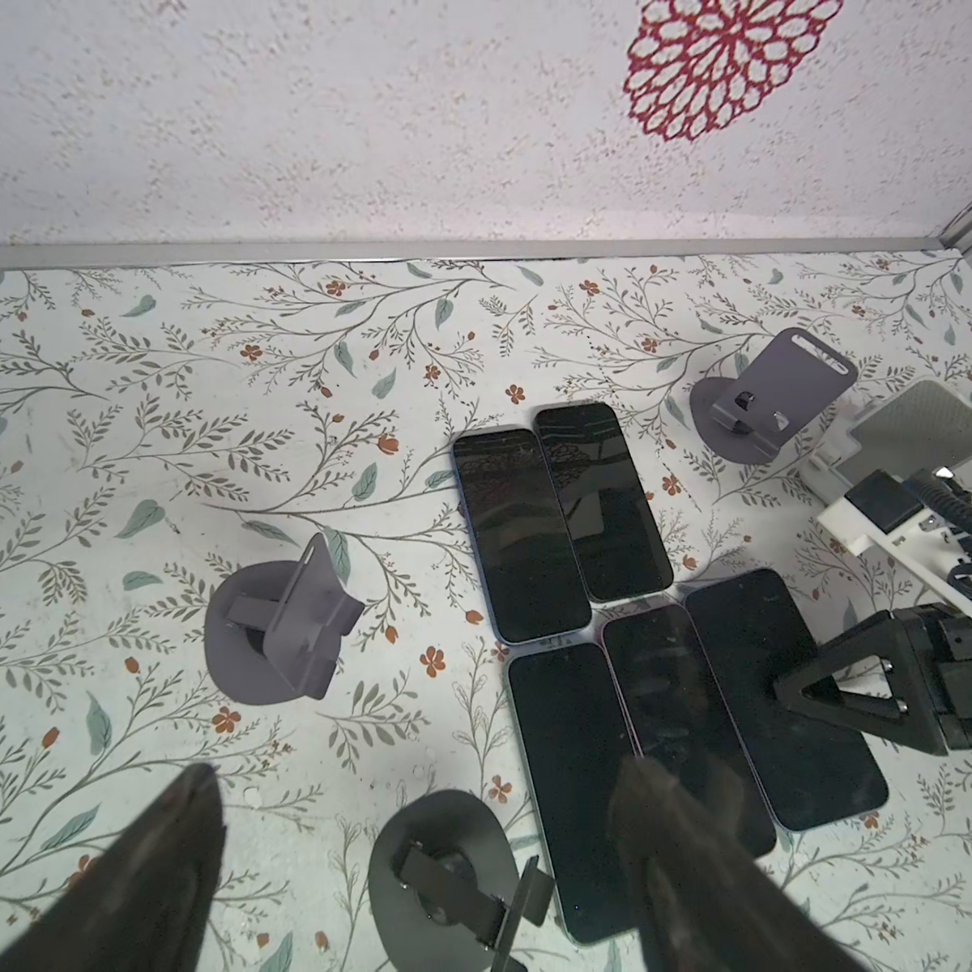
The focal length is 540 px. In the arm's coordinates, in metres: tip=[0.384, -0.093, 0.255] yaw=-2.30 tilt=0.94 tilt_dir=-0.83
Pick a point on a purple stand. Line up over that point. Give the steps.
Purple stand: pixel (766, 399)
Where the gripper would land: (360, 782)
Offset right in the image ≈ 0.294 m
Offset up in the image ≈ 0.241 m
Image right, in the arm's axes = (cos(yaw), sin(yaw)) = (cos(-2.30), sin(-2.30)) = (-0.666, -0.746)
Image up, in the arm's axes = (-sin(yaw), cos(yaw)) = (0.746, -0.666)
Move = offset right × image right + offset up × image up = 0.294 × (-0.666, -0.746) + 0.241 × (0.746, -0.666) = (-0.016, -0.380) m
Target = tip + move = (0.384, -0.093) + (-0.016, -0.380) = (0.368, -0.473) m
Distance to move = √((-0.016)² + (-0.380)²) = 0.380 m
Lined up before the move (within 0.02 m)? 0.380 ≥ 0.02, so no
